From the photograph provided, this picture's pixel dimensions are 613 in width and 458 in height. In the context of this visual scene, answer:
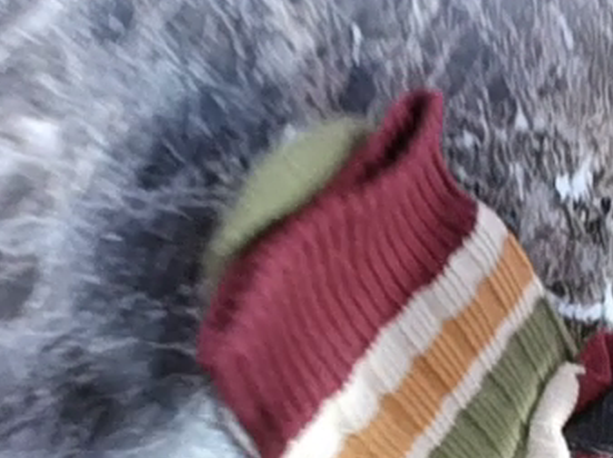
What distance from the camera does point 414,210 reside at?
137 millimetres

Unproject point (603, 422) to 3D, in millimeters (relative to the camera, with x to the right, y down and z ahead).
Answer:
(79, 53, 149)

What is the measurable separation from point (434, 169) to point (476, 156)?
0.022 metres

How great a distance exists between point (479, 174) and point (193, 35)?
0.081 metres

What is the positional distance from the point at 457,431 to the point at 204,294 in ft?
0.234

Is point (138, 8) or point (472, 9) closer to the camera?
point (138, 8)

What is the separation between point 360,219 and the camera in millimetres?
131

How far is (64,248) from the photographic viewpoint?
11.2cm

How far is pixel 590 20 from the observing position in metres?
0.178

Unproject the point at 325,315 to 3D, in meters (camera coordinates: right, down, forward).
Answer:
(0.004, 0.018, 0.127)

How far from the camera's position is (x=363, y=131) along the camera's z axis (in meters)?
0.140

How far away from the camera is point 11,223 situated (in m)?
0.107

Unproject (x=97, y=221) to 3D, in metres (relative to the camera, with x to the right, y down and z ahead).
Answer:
(-0.040, -0.001, 0.114)

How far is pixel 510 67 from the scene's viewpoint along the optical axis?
0.161 m

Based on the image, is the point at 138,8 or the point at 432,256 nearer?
the point at 138,8

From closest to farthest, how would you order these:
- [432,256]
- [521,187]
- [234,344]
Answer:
[234,344] < [432,256] < [521,187]

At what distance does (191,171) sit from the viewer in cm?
12.3

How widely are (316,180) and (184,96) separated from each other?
34 millimetres

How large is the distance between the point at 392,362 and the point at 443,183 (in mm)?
42

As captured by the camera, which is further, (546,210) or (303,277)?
(546,210)

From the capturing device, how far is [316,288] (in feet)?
0.414

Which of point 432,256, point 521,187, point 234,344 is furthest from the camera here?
point 521,187

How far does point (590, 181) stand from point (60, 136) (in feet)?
0.491
